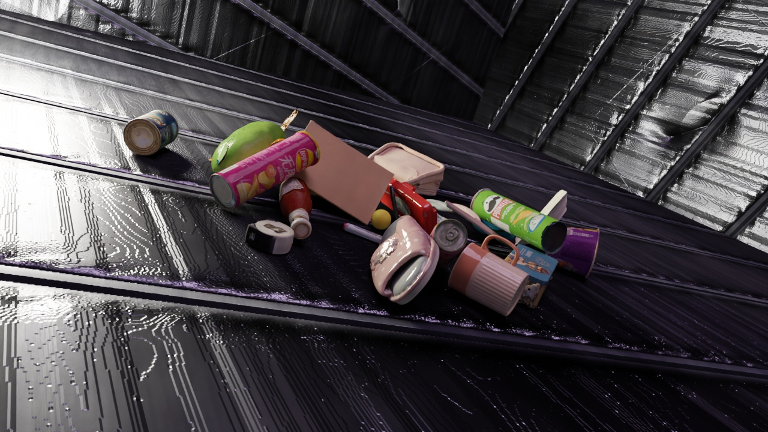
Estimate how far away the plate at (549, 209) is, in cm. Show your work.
Edges: (564, 190), (518, 243)
Physical size across the view ~ 16.0 cm
Size in pixels = sqrt((564 - 518)**2 + (243 - 190)**2) = 70 px
Focal length ~ 550 px
Depth = focal length * physical size / size in pixels = 550 * 16.0 / 70 = 125.7 cm
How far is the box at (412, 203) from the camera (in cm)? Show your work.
Edges: (386, 189), (437, 220)
Physical size across the view ~ 12.9 cm
Size in pixels = sqrt((437 - 386)**2 + (220 - 189)**2) = 60 px
Depth = focal length * physical size / size in pixels = 550 * 12.9 / 60 = 118.2 cm
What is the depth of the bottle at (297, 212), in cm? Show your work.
Edges: (290, 178), (302, 239)
Physical size across the view ~ 11.2 cm
Size in pixels = sqrt((302 - 290)**2 + (239 - 178)**2) = 62 px
Depth = focal length * physical size / size in pixels = 550 * 11.2 / 62 = 99.4 cm
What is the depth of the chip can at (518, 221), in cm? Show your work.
Edges: (475, 193), (565, 239)
Physical size across the view ~ 21.6 cm
Size in pixels = sqrt((565 - 475)**2 + (239 - 193)**2) = 101 px
Depth = focal length * physical size / size in pixels = 550 * 21.6 / 101 = 117.6 cm
